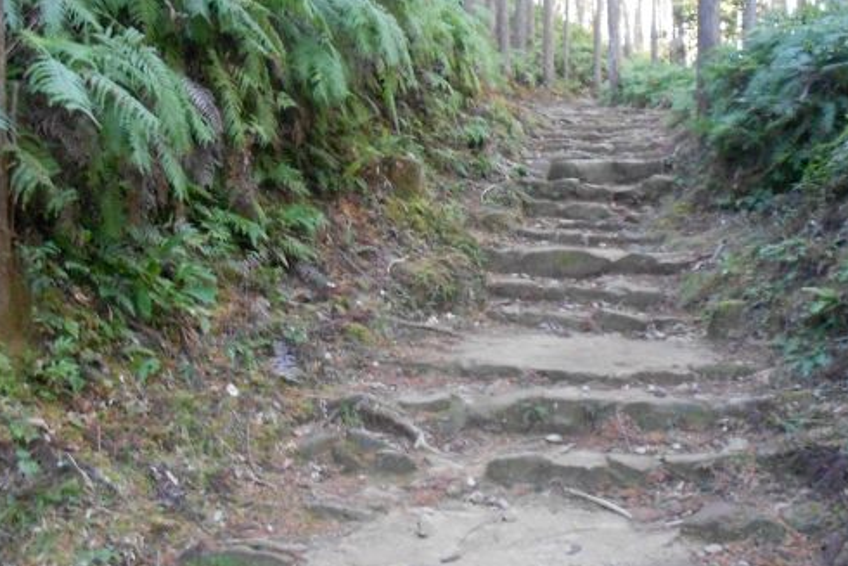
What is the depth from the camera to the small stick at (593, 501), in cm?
448.4
